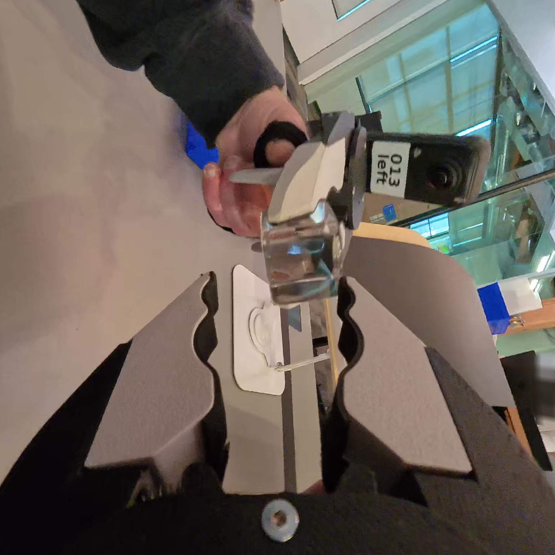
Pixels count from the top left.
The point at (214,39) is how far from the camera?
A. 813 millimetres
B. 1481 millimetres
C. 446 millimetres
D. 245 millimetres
D
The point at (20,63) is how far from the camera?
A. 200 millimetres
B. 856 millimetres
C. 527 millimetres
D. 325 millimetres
D
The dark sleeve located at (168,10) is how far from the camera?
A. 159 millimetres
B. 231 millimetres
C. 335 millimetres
B
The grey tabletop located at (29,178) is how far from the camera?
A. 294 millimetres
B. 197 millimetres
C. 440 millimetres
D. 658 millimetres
A
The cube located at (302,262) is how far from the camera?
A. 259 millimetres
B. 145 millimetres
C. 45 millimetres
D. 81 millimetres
B
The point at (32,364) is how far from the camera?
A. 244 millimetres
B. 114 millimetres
A
